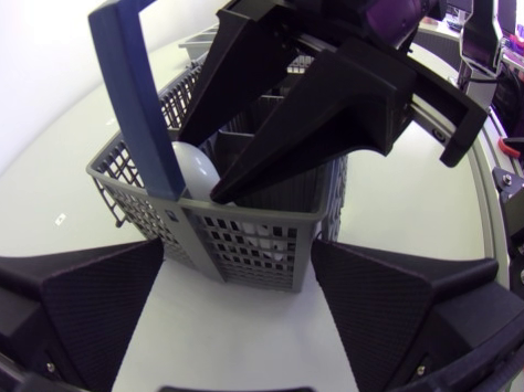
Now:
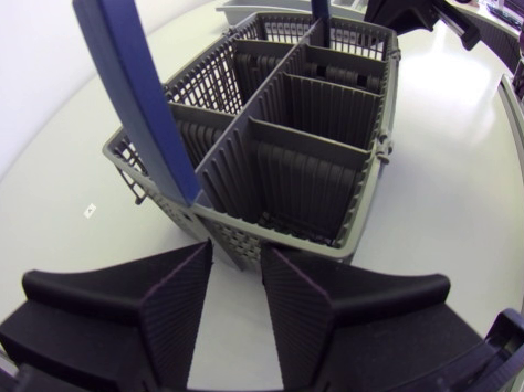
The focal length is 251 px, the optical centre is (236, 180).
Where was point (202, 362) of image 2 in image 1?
[147, 339]
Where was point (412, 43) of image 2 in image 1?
hidden
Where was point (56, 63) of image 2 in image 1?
[38, 92]
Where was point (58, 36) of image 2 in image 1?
[40, 67]
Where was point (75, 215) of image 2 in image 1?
[49, 222]
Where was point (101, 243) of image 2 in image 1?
[69, 242]
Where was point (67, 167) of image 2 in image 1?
[45, 183]
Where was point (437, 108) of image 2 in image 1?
hidden
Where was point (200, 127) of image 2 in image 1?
hidden
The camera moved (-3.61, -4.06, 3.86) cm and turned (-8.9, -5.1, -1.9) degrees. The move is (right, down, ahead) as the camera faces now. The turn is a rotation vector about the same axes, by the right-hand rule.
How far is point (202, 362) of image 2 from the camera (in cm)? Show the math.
Match in image 1: (147, 339)
Lens distortion: too large to triangulate
Depth by eye ~ 15.9 cm
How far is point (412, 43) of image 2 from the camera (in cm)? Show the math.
Match in image 1: hidden, so can't triangulate
Depth by eye ~ 35.5 cm
